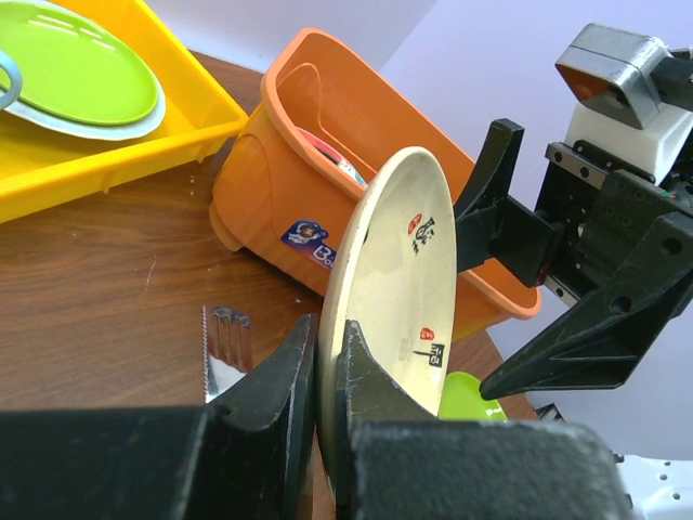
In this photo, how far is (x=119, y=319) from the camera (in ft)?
1.105

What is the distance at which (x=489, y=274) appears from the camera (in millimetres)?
572

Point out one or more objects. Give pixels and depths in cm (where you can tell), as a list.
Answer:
- orange plastic bin (272,207): 38.9 cm
- cream plate (395,272): 20.7 cm
- red-rimmed plate (326,152)

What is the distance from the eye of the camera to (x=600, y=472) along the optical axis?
31mm

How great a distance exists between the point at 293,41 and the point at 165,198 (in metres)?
0.208

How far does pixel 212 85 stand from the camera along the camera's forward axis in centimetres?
48.6

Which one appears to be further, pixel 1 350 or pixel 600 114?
pixel 1 350

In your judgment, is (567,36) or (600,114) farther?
(567,36)

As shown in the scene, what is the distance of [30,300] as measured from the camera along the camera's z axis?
30.3 cm

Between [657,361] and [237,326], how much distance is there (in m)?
0.611

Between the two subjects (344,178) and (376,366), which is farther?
(344,178)

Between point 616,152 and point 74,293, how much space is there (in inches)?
14.90

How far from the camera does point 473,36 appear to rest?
0.765 meters

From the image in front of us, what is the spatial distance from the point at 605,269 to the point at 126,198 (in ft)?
1.315

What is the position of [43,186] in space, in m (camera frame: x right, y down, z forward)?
(-0.221, -0.055, 0.298)

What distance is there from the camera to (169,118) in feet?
1.620

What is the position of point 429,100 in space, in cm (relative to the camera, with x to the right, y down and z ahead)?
(15.0, -32.3, 83.3)

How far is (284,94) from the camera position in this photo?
532 mm
